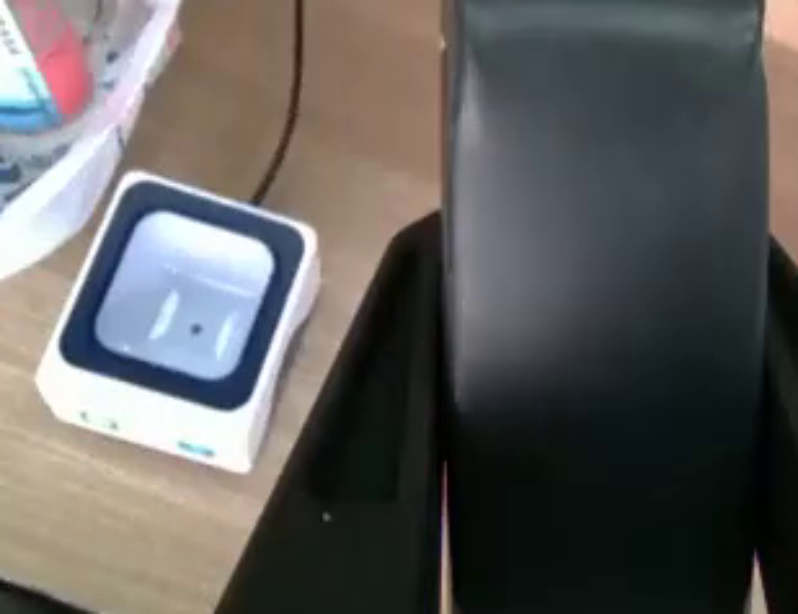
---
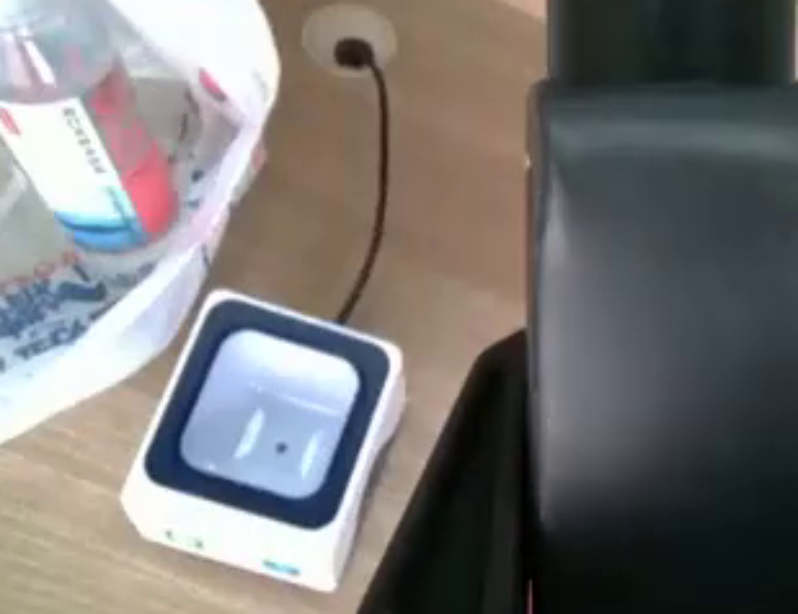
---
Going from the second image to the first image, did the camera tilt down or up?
Down.
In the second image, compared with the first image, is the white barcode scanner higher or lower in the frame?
Lower.
